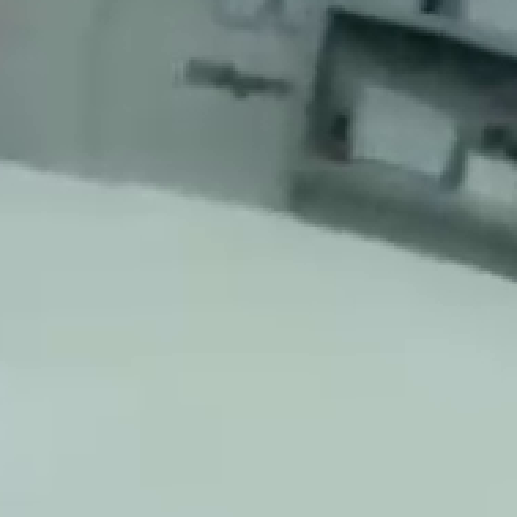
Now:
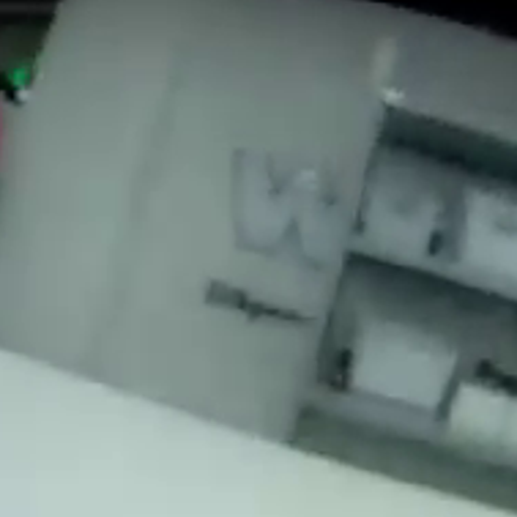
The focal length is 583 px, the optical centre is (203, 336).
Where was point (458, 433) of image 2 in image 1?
[467, 202]
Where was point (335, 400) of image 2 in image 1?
[332, 170]
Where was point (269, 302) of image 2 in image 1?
[254, 75]
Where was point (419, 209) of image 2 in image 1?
out of view
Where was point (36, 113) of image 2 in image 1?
out of view
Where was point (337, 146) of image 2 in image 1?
out of view
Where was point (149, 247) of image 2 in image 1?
[122, 37]
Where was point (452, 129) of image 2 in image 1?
out of view
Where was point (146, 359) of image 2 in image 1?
[134, 152]
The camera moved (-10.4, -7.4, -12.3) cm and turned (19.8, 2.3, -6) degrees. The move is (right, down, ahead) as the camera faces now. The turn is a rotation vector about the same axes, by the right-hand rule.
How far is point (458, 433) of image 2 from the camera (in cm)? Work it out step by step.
In image 1: (467, 202)
Lens distortion: too large to triangulate
Depth ~ 203.6 cm
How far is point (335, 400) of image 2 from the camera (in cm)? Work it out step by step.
In image 1: (332, 170)
Lens distortion: too large to triangulate
Depth ~ 202.6 cm
